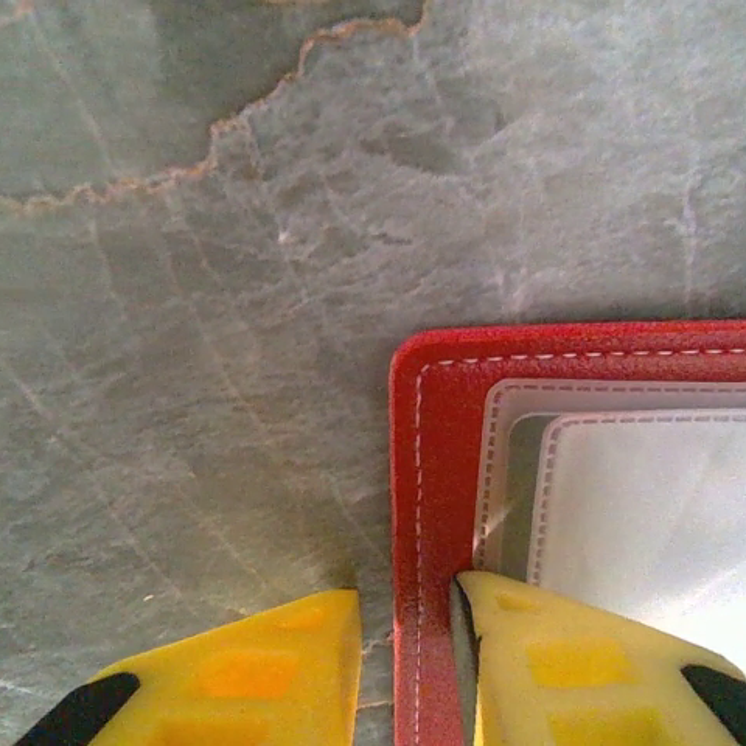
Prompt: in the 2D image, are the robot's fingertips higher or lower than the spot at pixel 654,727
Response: The robot's fingertips are higher in the 2D image.

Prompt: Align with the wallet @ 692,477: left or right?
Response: Hmm, right.

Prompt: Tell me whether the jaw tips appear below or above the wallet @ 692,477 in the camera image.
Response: The jaw tips appear below the wallet @ 692,477 in the camera image.

